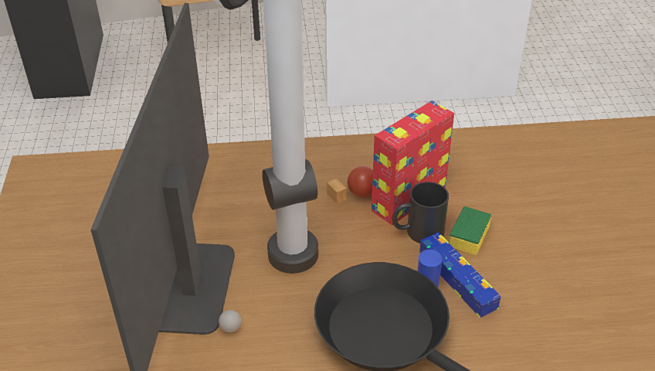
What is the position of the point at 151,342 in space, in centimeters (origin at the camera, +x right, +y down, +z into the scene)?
(-28.7, 25.6, 133.2)

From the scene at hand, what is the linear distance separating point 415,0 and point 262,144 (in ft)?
4.33

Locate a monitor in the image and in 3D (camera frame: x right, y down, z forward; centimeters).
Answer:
(160, 214), at (-27.6, 4.8, 134.9)

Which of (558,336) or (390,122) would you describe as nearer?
(558,336)

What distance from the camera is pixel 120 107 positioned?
3.26 metres

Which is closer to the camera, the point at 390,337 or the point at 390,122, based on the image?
the point at 390,337

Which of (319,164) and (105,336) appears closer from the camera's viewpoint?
(105,336)

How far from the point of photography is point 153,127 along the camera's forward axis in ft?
4.21

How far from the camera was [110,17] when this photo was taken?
147.24 inches

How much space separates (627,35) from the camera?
3.64m

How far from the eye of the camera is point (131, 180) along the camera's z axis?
1.18m

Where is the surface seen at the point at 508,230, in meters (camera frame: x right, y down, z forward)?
(0.369, 0.092, 1.663)

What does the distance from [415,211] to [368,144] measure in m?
0.33

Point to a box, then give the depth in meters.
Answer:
(410,157), 1.592 meters

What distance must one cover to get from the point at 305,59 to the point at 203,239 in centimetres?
198.3

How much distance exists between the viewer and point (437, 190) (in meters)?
1.63

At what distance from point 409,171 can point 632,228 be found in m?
0.47

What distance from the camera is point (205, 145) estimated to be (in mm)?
1680

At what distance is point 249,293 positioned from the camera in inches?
60.76
